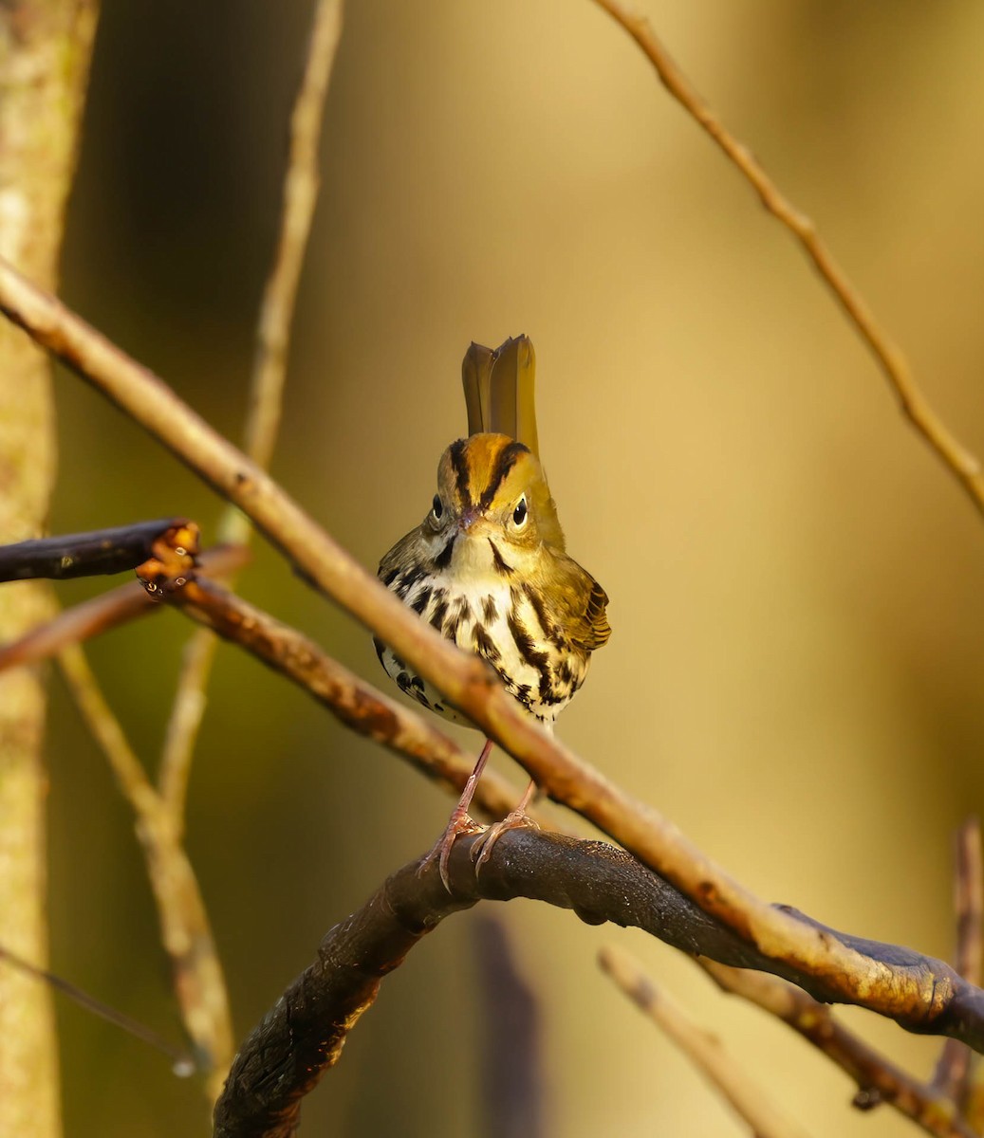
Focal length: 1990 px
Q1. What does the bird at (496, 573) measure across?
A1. Around 50 mm, I'd say.

